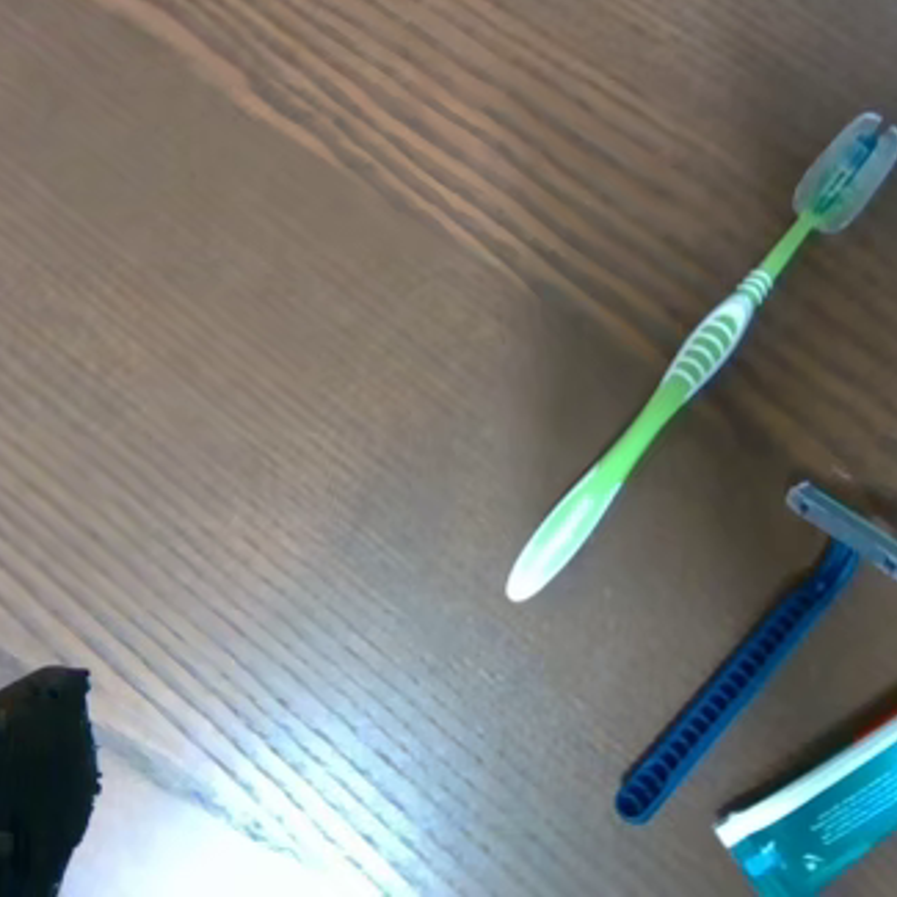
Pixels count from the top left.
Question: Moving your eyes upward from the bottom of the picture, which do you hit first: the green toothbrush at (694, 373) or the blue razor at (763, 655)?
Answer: The blue razor

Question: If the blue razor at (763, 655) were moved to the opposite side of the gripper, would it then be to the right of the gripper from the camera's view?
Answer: No

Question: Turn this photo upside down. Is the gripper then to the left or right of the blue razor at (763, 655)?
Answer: Right

